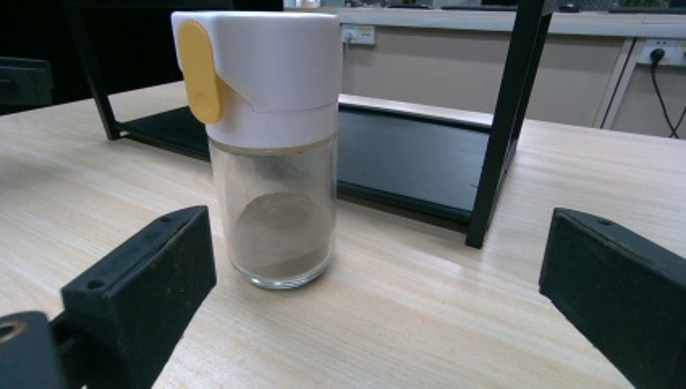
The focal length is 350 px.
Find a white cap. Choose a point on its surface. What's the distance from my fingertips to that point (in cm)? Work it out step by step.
Where the fingertips would meet: at (370, 215), depth ≈ 11.2 cm
White cap: at (262, 101), depth ≈ 14.9 cm
Ahead = object depth - fingertip depth = 14.9 - 11.2 = 3.7 cm
Right of the fingertips ≈ -4.2 cm
Down from the fingertips ≈ -4.6 cm
Total distance = √(ahead² + right² + down²) = √(3.7² + (-4.2)² + (-4.6)²) = 7.2 cm
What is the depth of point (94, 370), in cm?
6.0
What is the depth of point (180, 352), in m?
0.164
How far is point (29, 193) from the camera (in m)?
0.289
